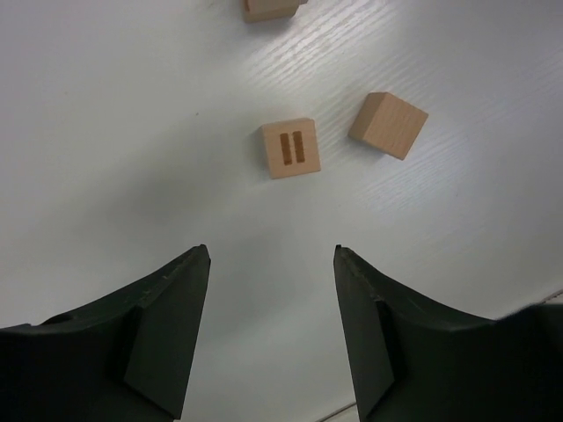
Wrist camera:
Query: am i right that the surface at (380, 192) is further from camera than the spot at (290, 148)
Result: Yes
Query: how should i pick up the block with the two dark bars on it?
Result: grip it by two opposite sides
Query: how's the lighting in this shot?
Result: it's fairly dim, with soft shadows and darker corners, but the blocks are still easy to make out.
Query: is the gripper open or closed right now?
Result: it's open, with a wide gap between the two black fingers.
Query: camera to the plain block at (388, 124) distance pls
I need it in cm. A rough figure will do.
Result: 20 cm
Query: What's the camera's distance to the table at (106, 123) in cm? A rough figure will do.
Result: 21 cm
